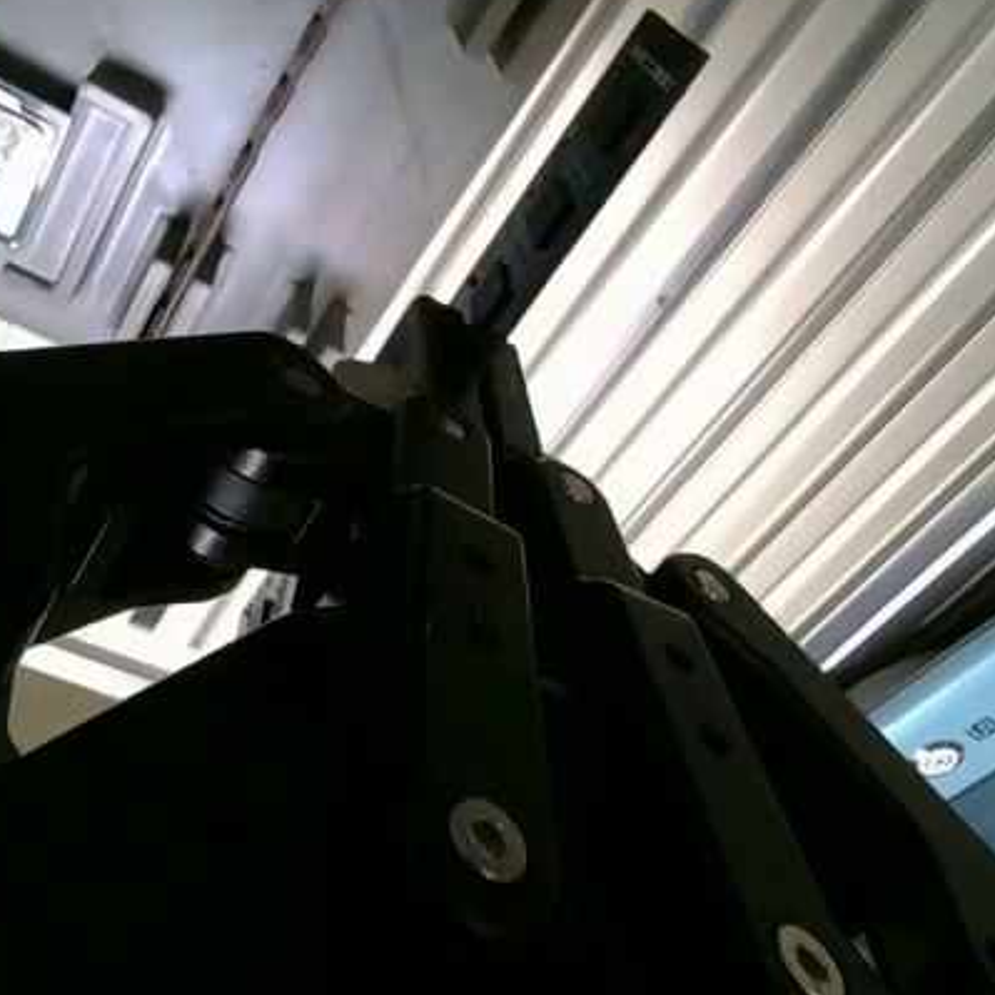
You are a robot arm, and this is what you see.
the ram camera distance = 5.3 in.
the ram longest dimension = 1.9 in.
